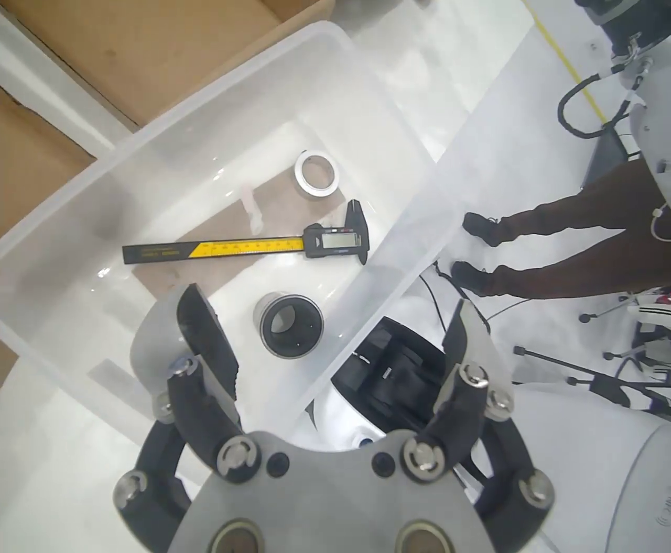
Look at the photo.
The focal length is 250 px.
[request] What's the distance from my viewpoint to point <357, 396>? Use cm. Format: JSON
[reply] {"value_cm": 76.9}
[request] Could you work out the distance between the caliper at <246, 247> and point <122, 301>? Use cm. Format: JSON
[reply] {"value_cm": 11.9}
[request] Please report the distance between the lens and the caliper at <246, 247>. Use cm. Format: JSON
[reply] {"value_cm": 24.5}
